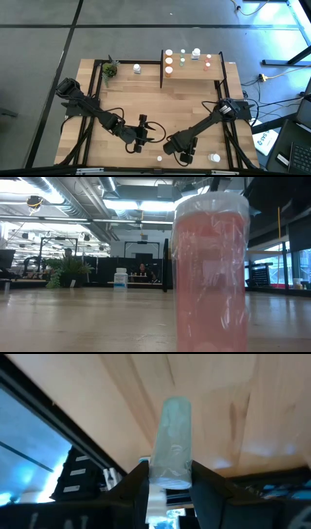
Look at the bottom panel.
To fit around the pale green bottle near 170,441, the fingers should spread 2.4 cm.
